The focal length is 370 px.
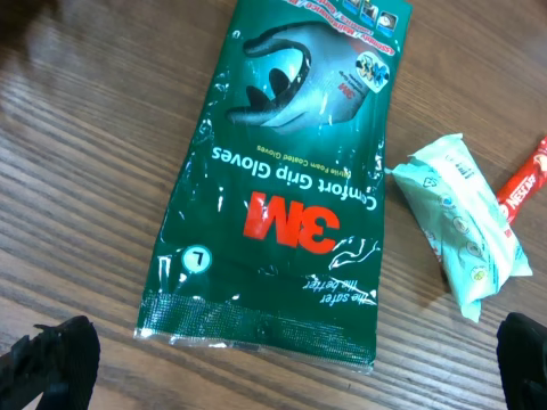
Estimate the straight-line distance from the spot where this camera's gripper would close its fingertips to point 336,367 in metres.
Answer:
0.154

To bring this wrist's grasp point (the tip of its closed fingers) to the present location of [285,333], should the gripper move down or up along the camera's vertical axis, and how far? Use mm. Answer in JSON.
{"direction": "down", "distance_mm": 40}

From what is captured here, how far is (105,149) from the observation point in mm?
221

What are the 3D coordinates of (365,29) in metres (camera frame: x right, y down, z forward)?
(0.071, -0.137, 0.281)

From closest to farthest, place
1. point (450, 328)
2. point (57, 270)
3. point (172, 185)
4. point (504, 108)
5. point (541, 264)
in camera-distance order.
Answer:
point (57, 270), point (172, 185), point (450, 328), point (541, 264), point (504, 108)

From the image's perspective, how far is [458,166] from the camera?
0.253 m

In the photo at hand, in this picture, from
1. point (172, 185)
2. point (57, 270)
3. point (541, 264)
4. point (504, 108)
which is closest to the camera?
point (57, 270)

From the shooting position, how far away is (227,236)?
0.707 ft

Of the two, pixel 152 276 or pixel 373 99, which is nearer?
pixel 152 276

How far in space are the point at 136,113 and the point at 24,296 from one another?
115 mm

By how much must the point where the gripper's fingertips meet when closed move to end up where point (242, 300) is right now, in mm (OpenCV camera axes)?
(-25, 20, 115)

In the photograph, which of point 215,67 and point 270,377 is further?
point 215,67

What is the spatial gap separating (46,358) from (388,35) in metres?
0.302

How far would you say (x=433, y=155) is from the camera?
254 mm

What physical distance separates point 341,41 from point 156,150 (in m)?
0.154

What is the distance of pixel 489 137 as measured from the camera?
1.061ft

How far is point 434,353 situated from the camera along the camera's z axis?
251 mm

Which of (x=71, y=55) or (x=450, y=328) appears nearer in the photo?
(x=71, y=55)

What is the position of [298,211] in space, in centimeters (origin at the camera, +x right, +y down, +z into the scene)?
(1.6, 0.4, 22.9)

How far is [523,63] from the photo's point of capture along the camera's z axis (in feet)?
1.210

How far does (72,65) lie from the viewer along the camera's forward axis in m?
0.228

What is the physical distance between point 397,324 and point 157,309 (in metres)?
0.156

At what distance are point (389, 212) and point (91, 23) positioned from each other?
0.232m

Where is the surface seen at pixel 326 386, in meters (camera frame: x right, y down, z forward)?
(0.033, 0.112, 0.224)

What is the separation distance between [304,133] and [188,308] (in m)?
0.129

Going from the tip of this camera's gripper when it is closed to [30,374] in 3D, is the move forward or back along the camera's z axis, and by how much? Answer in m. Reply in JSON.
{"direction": "back", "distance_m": 0.022}

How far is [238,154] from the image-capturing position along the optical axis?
230 millimetres
